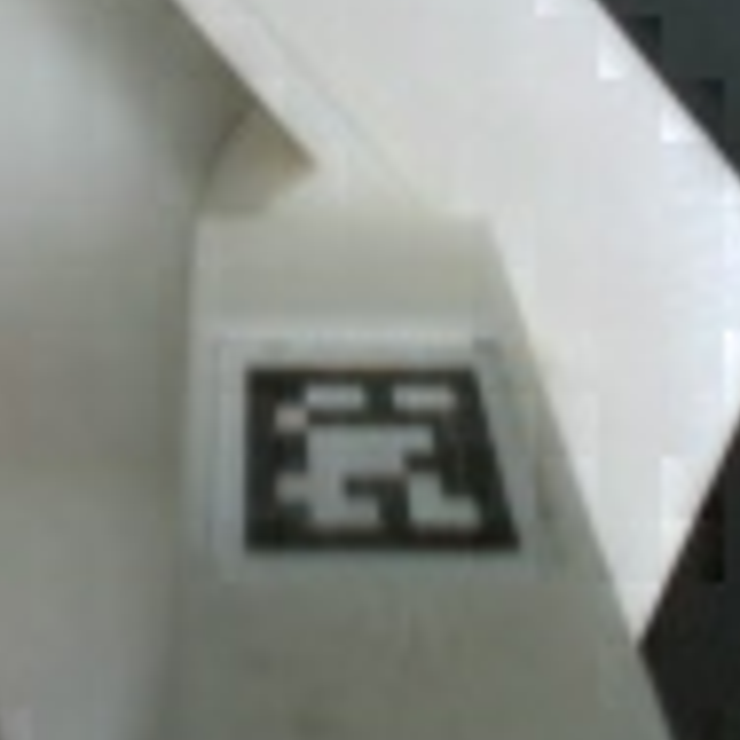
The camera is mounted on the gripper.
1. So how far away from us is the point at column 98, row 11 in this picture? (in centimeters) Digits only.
15.1
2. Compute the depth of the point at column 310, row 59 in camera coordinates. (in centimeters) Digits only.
12.8
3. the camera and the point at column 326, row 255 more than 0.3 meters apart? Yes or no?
no
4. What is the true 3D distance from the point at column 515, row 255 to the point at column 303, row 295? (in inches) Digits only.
1.1
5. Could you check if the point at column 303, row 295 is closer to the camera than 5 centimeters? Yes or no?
no
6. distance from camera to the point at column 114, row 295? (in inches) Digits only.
6.3
